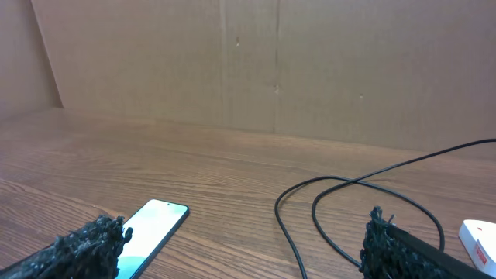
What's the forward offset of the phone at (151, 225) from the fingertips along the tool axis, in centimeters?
approximately 19.8 cm
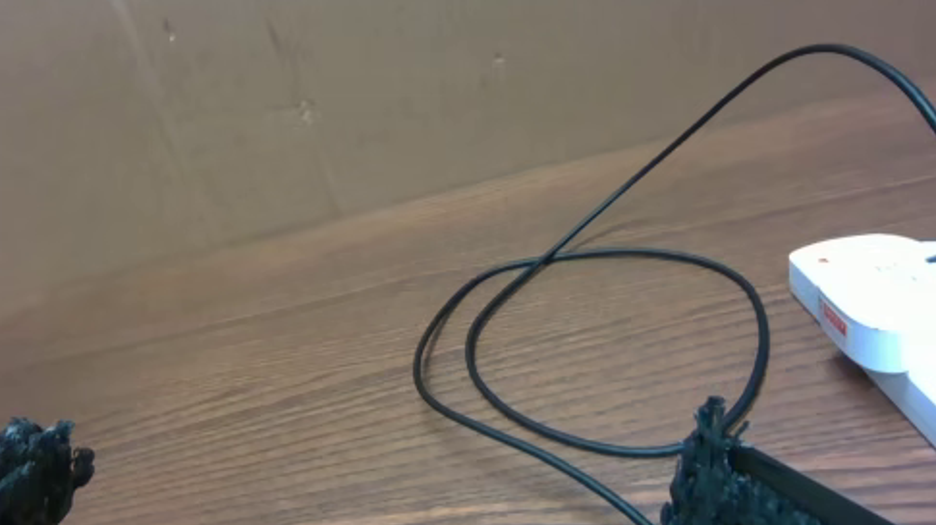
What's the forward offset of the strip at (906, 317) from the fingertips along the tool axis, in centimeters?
approximately 14.5 cm
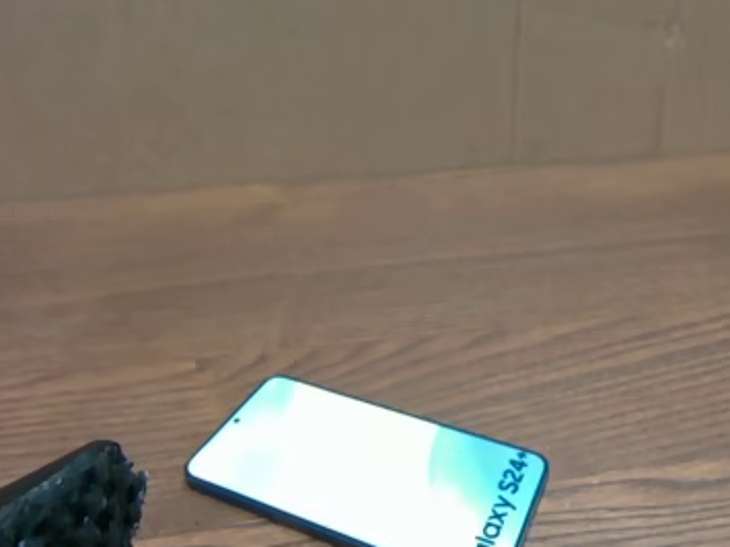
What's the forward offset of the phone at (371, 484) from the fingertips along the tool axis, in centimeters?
approximately 14.9 cm
